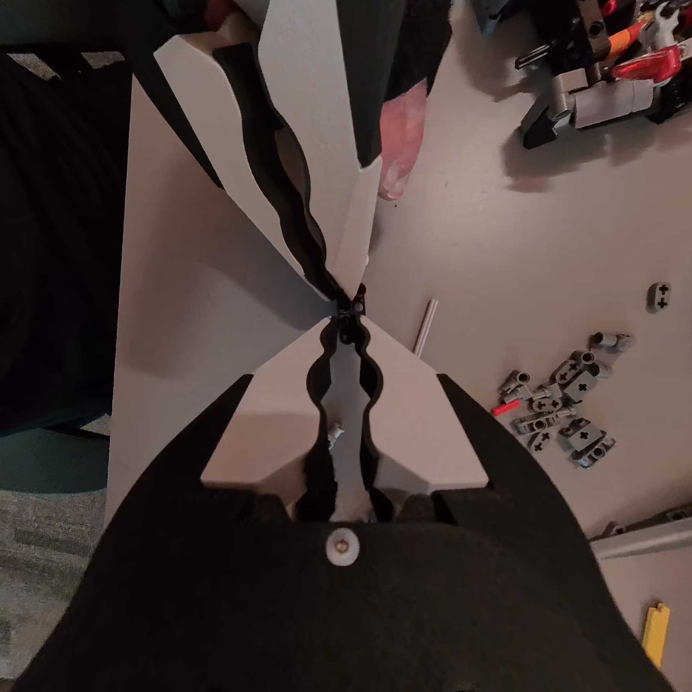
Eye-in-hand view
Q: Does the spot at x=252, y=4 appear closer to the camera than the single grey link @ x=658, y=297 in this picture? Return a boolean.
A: True
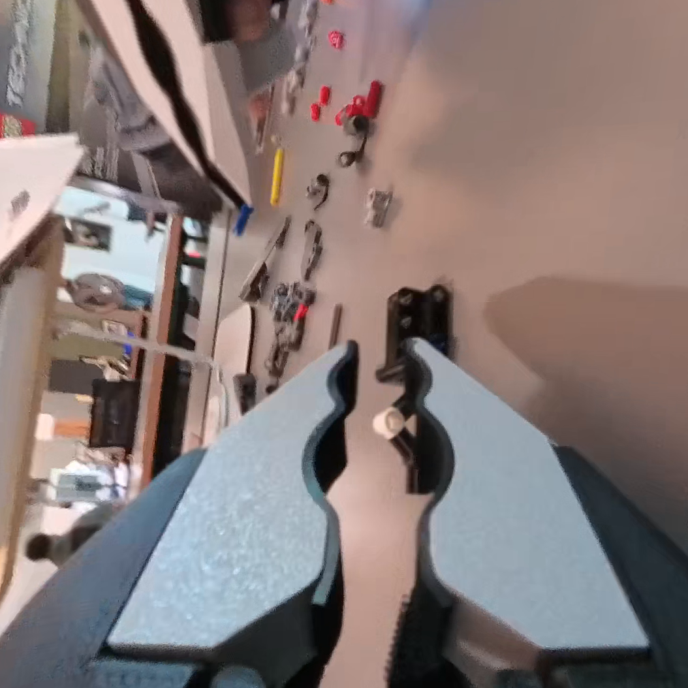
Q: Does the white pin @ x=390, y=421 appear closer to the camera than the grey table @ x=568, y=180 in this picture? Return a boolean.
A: False
